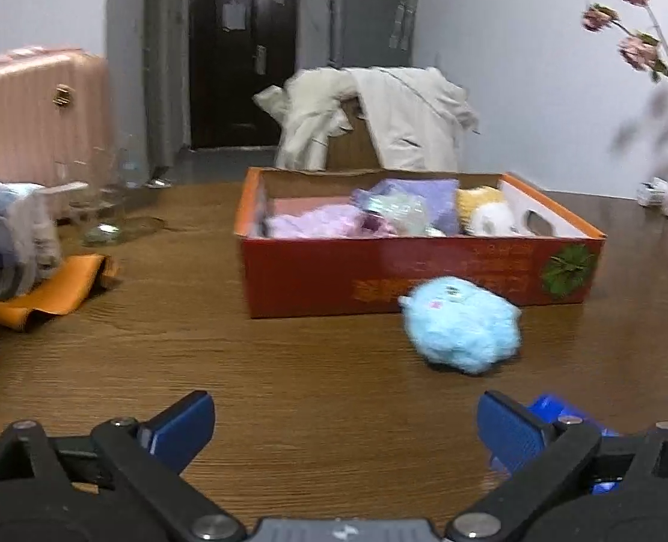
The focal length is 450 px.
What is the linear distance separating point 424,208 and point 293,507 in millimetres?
316

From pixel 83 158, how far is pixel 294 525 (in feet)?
1.935

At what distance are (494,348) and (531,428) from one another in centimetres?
20.7

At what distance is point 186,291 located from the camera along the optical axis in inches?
15.72

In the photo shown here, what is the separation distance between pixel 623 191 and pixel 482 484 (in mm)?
1094

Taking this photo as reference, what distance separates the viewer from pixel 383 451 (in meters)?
0.239

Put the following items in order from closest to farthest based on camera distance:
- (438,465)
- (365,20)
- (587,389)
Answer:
(438,465) < (587,389) < (365,20)

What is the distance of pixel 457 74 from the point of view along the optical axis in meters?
2.123

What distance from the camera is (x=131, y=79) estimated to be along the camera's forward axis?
2.815 metres

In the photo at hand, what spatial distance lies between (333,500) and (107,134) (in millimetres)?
585

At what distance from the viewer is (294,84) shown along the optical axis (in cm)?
119.2

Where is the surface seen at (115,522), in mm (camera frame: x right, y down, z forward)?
(-33, 38, 54)

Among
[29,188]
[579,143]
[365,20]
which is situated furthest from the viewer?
[365,20]

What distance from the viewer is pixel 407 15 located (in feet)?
9.040

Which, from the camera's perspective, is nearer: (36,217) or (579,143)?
(36,217)

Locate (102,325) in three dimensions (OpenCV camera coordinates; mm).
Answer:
(-196, 44, 343)

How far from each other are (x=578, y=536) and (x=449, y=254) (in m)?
0.311

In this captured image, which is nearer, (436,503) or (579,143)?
(436,503)

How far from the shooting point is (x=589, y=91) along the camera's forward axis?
109.7 centimetres

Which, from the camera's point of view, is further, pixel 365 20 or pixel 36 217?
pixel 365 20

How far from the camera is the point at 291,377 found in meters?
0.299

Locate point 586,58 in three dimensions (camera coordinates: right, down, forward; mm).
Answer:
(750, -648, 1086)

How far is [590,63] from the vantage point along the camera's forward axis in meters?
1.068
